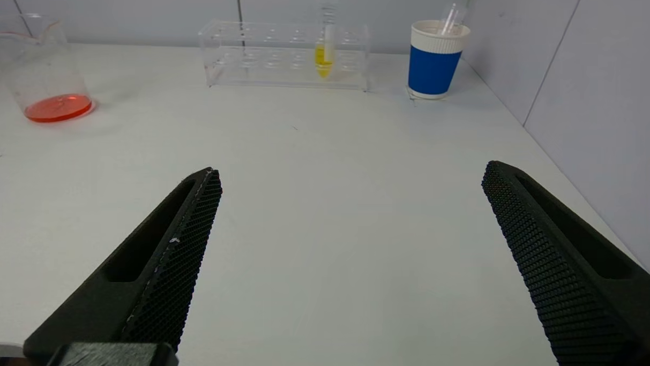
The depth of the spot at pixel (365, 198) is three hundred thirty millimetres.
From the viewpoint of this photo, the spot at pixel (361, 150) is three hundred ninety-three millimetres away.
Out of the spot at pixel (32, 120) and the spot at pixel (126, 329), the one further from the camera is the spot at pixel (32, 120).
The range from the camera to the spot at pixel (118, 13) is six hundred thirty-one millimetres.
The camera sees the spot at pixel (432, 85) at a depth of four hundred eighty-eight millimetres.
The camera sees the spot at pixel (467, 262) at a depth of two hundred seventy-three millimetres.
The distance of the spot at pixel (118, 13) from the spot at pixel (126, 329) is about seven hundred thirty-six millimetres.
